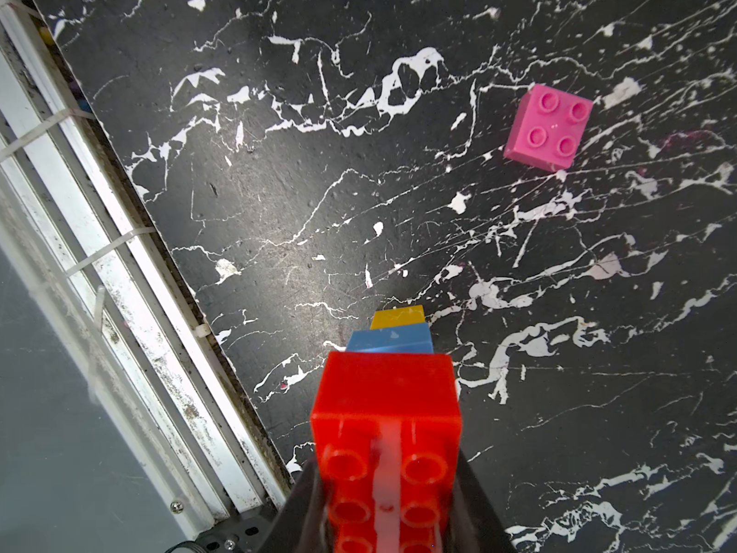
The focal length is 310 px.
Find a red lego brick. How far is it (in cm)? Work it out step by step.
Pixel: (387, 421)
Edge pixels: (316, 452), (457, 452)
Apparent size = 457 - 316 = 141 px
Actual size ≈ 3.0 cm
Distance from the camera = focal length * actual size / apparent size = 310 * 3.0 / 141 = 6.6 cm
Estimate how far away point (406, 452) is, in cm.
6.5
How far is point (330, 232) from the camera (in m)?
0.198
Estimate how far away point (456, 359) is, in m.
0.211
